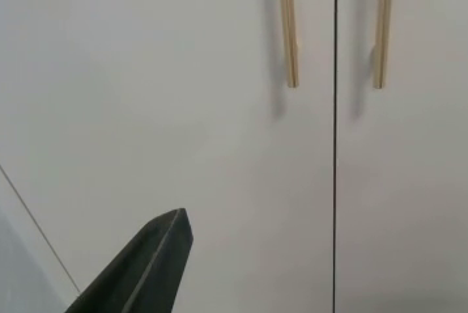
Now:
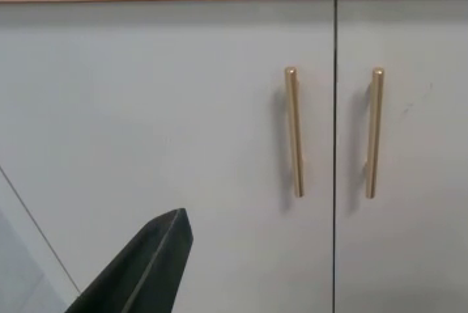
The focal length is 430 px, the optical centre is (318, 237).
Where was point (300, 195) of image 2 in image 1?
[292, 88]
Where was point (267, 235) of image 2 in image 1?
[254, 146]
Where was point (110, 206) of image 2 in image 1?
[68, 110]
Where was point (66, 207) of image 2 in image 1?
[16, 113]
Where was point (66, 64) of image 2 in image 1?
out of view
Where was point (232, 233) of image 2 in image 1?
[213, 145]
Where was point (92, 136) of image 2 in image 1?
[37, 5]
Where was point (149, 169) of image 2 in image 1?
[110, 54]
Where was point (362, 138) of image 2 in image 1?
[367, 3]
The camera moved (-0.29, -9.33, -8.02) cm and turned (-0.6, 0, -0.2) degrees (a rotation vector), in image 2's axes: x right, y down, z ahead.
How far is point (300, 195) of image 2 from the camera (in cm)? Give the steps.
In image 1: (292, 88)
Lens distortion: small
Corrected for the turn = (292, 88) rotated by (0.6, 0, 0.2) degrees = (292, 83)
Disparity in y = 83 − 195 = -112 px
Pixels from centre = 83 − 237 = -154 px
Depth = (focal length × move down − pixels from centre × move ahead) ÷ disparity = (430 × (-9.33) − (-154) × (-8.02)) ÷ (-112) = (-4011.9 − 1235.08) ÷ (-112) = -5246.98 ÷ (-112) = 46.8 cm
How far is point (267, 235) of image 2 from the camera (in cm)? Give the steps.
In image 1: (254, 146)
Lens distortion: small
Corrected for the turn = (254, 146) rotated by (0.6, 0, 0.2) degrees = (254, 141)
Disparity in y = 141 − 235 = -94 px
Pixels from centre = 141 − 237 = -96 px
Depth = (focal length × move down − pixels from centre × move ahead) ÷ disparity = (430 × (-9.33) − (-96) × (-8.02)) ÷ (-94) = (-4011.9 − 769.92) ÷ (-94) = -4781.82 ÷ (-94) = 50.9 cm
